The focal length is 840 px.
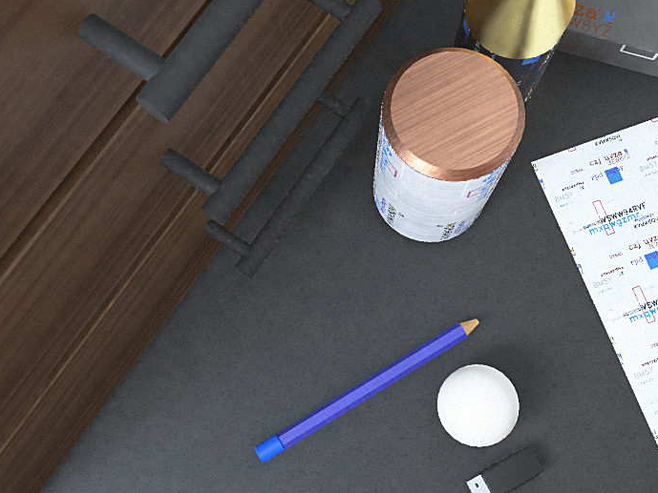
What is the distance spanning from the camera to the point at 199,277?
0.490 m

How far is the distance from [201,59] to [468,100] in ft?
0.608

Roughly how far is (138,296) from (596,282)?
10.13 inches

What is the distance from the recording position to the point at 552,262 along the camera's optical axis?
0.488m

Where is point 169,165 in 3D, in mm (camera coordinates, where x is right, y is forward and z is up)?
(-63, 332, 32)

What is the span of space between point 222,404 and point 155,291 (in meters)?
0.085

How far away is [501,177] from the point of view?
0.501 m

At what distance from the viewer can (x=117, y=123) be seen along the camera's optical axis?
0.289m

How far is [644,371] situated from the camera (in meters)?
0.473

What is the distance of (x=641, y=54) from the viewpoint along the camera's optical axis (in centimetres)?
49.6

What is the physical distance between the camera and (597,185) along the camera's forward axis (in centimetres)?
49.9

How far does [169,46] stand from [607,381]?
316 mm

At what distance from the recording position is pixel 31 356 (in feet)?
1.101

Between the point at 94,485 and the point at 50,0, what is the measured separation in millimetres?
322

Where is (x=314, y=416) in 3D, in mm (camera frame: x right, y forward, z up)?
(-8, 461, -92)

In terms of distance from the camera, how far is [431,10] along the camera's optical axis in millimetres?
528

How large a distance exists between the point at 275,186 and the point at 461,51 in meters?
0.157

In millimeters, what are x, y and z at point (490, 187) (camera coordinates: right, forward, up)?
(79, 413, 29)
